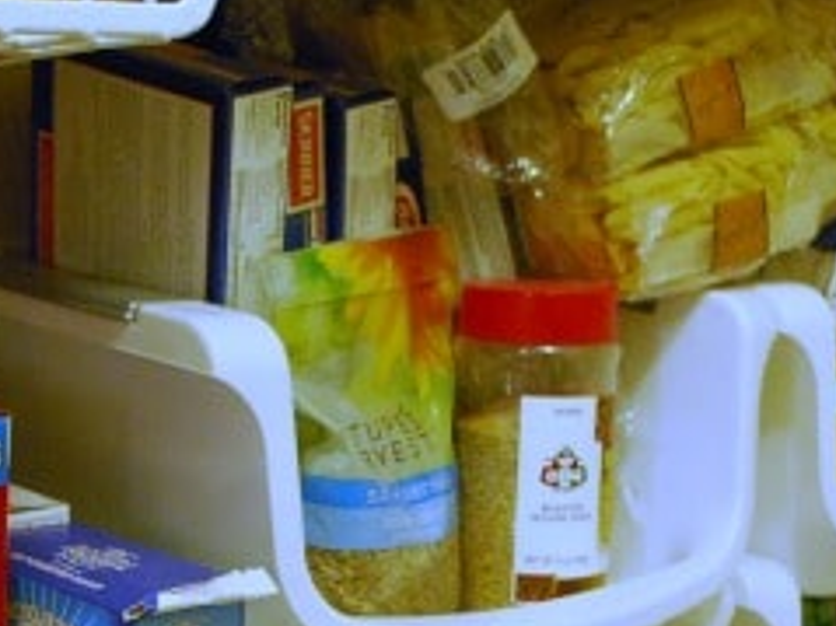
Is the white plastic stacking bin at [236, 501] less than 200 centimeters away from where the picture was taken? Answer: Yes.
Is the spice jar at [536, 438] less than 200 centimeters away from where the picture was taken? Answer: Yes.
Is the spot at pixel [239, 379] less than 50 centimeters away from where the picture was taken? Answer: No.
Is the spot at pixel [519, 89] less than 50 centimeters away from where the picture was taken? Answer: No.
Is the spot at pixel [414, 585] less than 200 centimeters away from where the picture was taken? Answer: Yes.
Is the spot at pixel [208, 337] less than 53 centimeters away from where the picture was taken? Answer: No.
